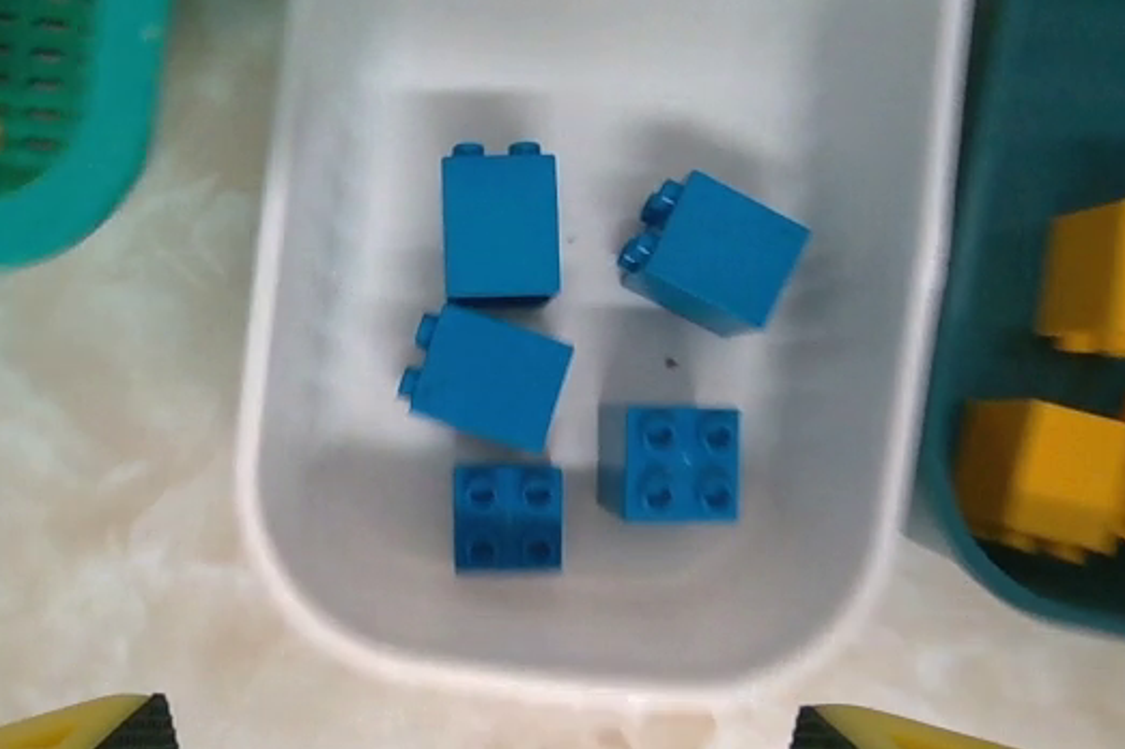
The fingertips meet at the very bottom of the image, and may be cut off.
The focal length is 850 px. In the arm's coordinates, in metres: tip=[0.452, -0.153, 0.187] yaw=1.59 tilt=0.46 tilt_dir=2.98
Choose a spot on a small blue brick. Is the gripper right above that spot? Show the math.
Small blue brick: at (670, 457)
Where the gripper would land: (433, 540)
Error right in the image ~ 0.063 m
Error up in the image ~ 0.027 m
Image right, in the arm's axes = (cos(yaw), sin(yaw)) = (cos(1.59), sin(1.59)) = (-0.019, 1.000)
Image up, in the arm's axes = (-sin(yaw), cos(yaw)) = (-1.000, -0.019)
Move = error right * image right + error up * image up = 0.063 * (-0.019, 1.000) + 0.027 * (-1.000, -0.019) = (-0.028, 0.062) m
Target = tip + move = (0.452, -0.153) + (-0.028, 0.062) = (0.424, -0.091) m
Length of the move = sqrt((-0.028)**2 + 0.062**2) = 0.068 m
Lined up (within 0.02 m)? 0.068 >= 0.02, so no
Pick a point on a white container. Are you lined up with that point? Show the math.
White container: at (775, 50)
Where the gripper would land: (433, 540)
Error right in the image ~ 0.107 m
Error up in the image ~ 0.154 m
Image right, in the arm's axes = (cos(yaw), sin(yaw)) = (cos(1.59), sin(1.59)) = (-0.019, 1.000)
Image up, in the arm's axes = (-sin(yaw), cos(yaw)) = (-1.000, -0.019)
Move = error right * image right + error up * image up = 0.107 * (-0.019, 1.000) + 0.154 * (-1.000, -0.019) = (-0.156, 0.104) m
Target = tip + move = (0.452, -0.153) + (-0.156, 0.104) = (0.296, -0.049) m
Length of the move = sqrt((-0.156)**2 + 0.104**2) = 0.187 m
Lined up (within 0.02 m)? 0.187 >= 0.02, so no
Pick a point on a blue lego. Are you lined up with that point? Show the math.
Blue lego: at (713, 255)
Where the gripper would land: (433, 540)
Error right in the image ~ 0.077 m
Error up in the image ~ 0.084 m
Image right, in the arm's axes = (cos(yaw), sin(yaw)) = (cos(1.59), sin(1.59)) = (-0.019, 1.000)
Image up, in the arm's axes = (-sin(yaw), cos(yaw)) = (-1.000, -0.019)
Move = error right * image right + error up * image up = 0.077 * (-0.019, 1.000) + 0.084 * (-1.000, -0.019) = (-0.085, 0.075) m
Target = tip + move = (0.452, -0.153) + (-0.085, 0.075) = (0.367, -0.078) m
Length of the move = sqrt((-0.085)**2 + 0.075**2) = 0.113 m
Lined up (within 0.02 m)? 0.113 >= 0.02, so no
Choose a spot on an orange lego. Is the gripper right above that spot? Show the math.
Orange lego: at (1108, 298)
Where the gripper would land: (433, 540)
Error right in the image ~ 0.198 m
Error up in the image ~ 0.074 m
Image right, in the arm's axes = (cos(yaw), sin(yaw)) = (cos(1.59), sin(1.59)) = (-0.019, 1.000)
Image up, in the arm's axes = (-sin(yaw), cos(yaw)) = (-1.000, -0.019)
Move = error right * image right + error up * image up = 0.198 * (-0.019, 1.000) + 0.074 * (-1.000, -0.019) = (-0.078, 0.197) m
Target = tip + move = (0.452, -0.153) + (-0.078, 0.197) = (0.374, 0.044) m
Length of the move = sqrt((-0.078)**2 + 0.197**2) = 0.212 m
Lined up (within 0.02 m)? 0.212 >= 0.02, so no
